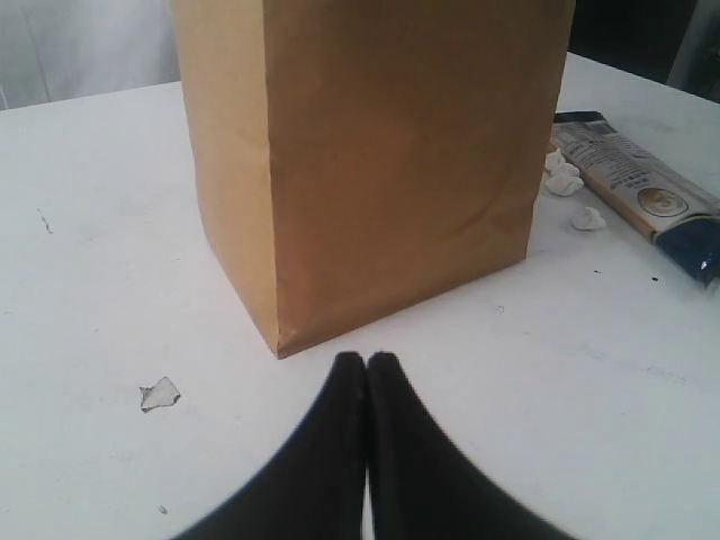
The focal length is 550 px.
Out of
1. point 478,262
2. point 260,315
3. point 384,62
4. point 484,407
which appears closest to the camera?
point 384,62

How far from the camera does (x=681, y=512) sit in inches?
10.26

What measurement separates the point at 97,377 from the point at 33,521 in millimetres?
84

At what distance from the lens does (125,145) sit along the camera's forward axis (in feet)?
1.848

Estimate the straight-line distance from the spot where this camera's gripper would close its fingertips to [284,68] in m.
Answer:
0.155

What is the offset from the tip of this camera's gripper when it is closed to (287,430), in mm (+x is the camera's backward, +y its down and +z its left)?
(-173, 66, 39)

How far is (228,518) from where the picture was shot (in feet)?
0.207

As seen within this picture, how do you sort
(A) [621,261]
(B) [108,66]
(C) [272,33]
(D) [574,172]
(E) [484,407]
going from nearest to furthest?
(C) [272,33]
(E) [484,407]
(A) [621,261]
(D) [574,172]
(B) [108,66]

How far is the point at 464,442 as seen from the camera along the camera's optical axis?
0.950ft

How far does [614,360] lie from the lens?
1.123ft

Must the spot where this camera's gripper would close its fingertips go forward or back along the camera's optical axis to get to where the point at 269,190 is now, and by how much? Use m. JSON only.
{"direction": "forward", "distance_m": 0.145}

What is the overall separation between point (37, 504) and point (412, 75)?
0.864 ft

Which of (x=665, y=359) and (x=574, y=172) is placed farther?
(x=574, y=172)

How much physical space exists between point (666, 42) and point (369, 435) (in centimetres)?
224.3

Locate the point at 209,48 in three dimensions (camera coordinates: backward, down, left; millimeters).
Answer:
(-275, -97, 73)

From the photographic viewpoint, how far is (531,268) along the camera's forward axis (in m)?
0.419

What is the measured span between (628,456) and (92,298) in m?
0.334

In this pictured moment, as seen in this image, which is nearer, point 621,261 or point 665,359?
point 665,359

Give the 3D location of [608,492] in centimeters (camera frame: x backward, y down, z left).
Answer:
(-26.8, 11.9, -12.0)

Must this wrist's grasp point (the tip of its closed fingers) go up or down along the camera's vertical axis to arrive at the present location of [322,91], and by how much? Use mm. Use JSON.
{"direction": "up", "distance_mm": 98}

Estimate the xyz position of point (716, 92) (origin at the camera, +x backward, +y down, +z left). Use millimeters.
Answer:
(-2011, -547, -1288)

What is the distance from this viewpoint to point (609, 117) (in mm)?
675

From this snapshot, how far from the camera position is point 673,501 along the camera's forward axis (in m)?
0.265

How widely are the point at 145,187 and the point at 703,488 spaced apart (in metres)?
0.454

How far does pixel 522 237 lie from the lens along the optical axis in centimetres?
40.3

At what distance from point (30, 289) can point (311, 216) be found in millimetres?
220

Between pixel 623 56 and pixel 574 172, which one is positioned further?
pixel 623 56
